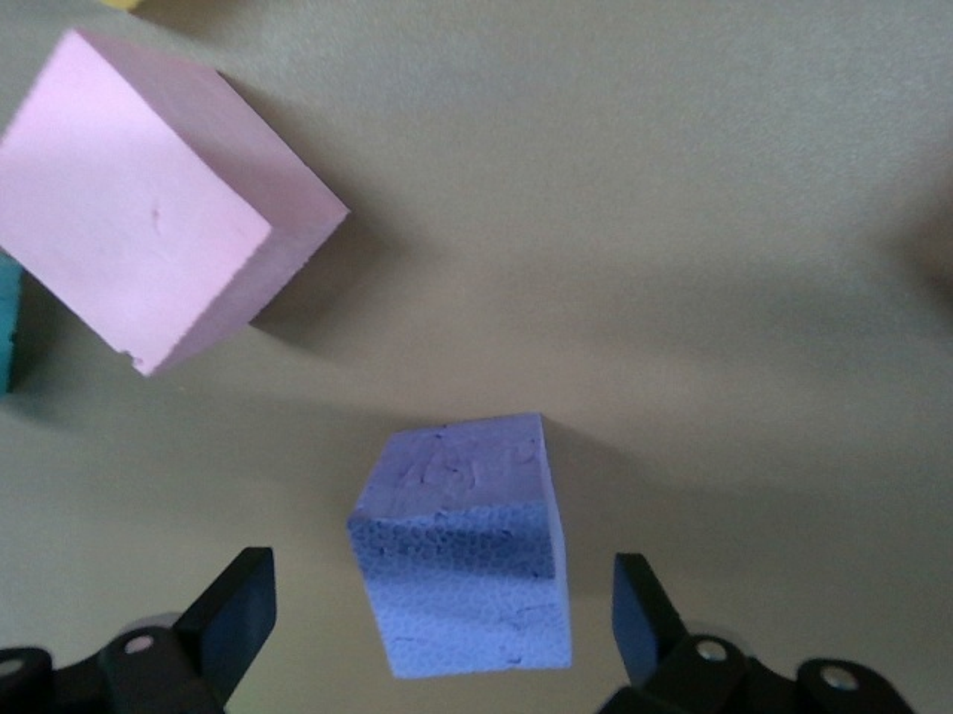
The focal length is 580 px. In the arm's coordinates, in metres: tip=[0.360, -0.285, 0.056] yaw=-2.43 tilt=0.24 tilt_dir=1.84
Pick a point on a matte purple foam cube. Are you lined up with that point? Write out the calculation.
Matte purple foam cube: at (465, 545)
Going straight down, the gripper lands at: (447, 569)
Gap right in the picture: about 0.006 m
Gap up in the picture: about 0.008 m
Picture right, in the arm's axes = (cos(yaw), sin(yaw)) = (cos(-2.43), sin(-2.43)) = (-0.757, -0.653)
Picture up, in the arm's axes = (-sin(yaw), cos(yaw)) = (0.653, -0.757)
Move = gap right * picture right + gap up * picture up = 0.006 * (-0.757, -0.653) + 0.008 * (0.653, -0.757) = (0.001, -0.010) m
Goal = tip + move = (0.360, -0.285) + (0.001, -0.010) = (0.361, -0.295) m
Distance to move = sqrt(0.001^2 + (-0.010)^2) = 0.010 m
Lined up (within 0.02 m)? 0.010 < 0.02, so yes
